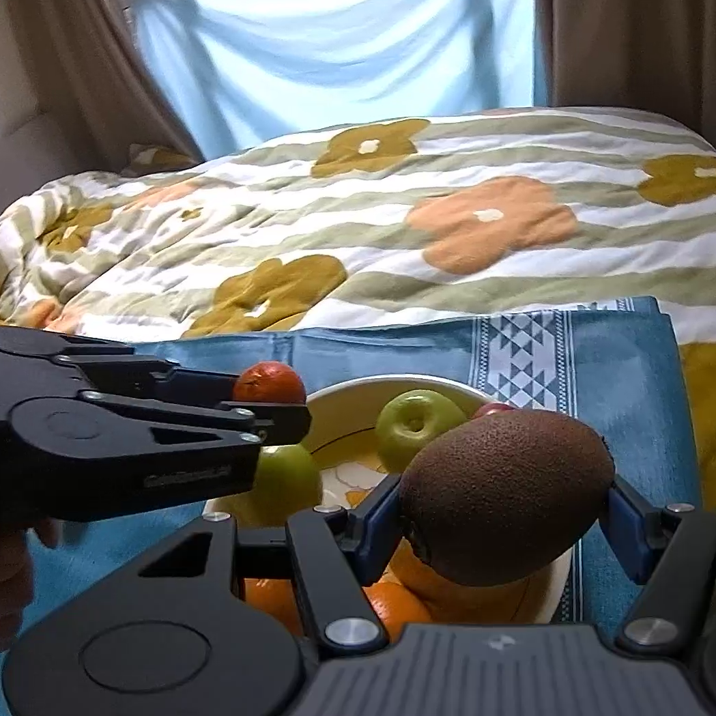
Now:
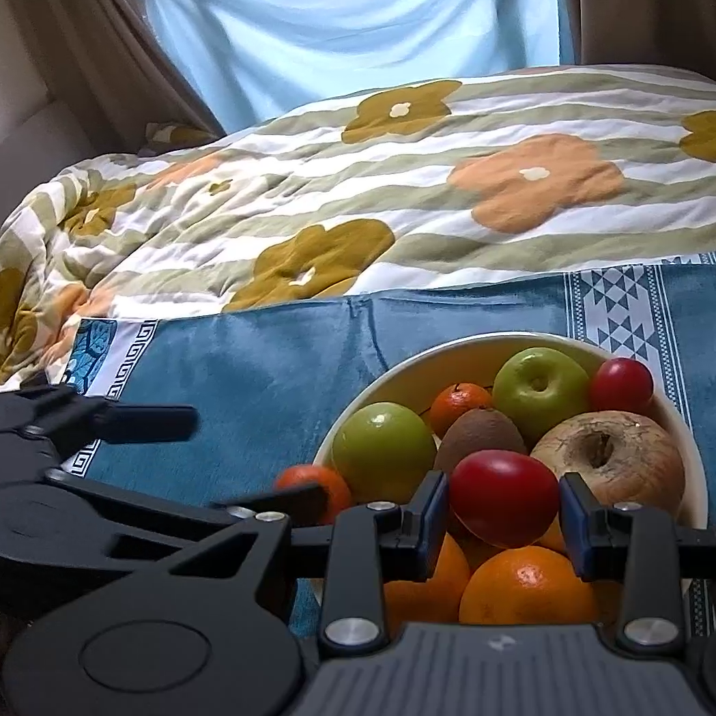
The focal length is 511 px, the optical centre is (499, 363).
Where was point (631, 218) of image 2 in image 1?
[578, 262]
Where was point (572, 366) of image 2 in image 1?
[451, 409]
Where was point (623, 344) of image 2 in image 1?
[522, 389]
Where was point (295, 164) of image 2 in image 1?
[265, 195]
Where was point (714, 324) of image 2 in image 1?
[617, 371]
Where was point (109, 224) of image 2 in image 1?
[85, 243]
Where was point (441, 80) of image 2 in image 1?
[411, 118]
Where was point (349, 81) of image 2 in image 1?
[324, 115]
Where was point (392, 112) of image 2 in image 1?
[361, 148]
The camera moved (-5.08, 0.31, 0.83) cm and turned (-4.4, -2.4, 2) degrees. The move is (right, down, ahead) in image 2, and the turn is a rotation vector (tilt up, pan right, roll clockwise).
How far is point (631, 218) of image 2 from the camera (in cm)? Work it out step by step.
In image 1: (578, 262)
Lens distortion: too large to triangulate
Depth by eye ≈ 70.7 cm
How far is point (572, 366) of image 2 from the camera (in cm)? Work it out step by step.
In image 1: (451, 409)
Lens distortion: small
Without the rotation = (451, 409) rotated by (4.4, 2.4, -2) degrees = (474, 371)
Parallax in x = 474 - 572 = -98 px
Pixels from centre = 474 - 499 = -25 px
Depth = (focal length · move right - pixels from centre · move ahead) / parallax = (511 · (-5.08) - (-25) · 0.83) / (-98) = (-2595.88 - (-20.75)) / (-98) = -2575.13 / (-98) = 26.3 cm
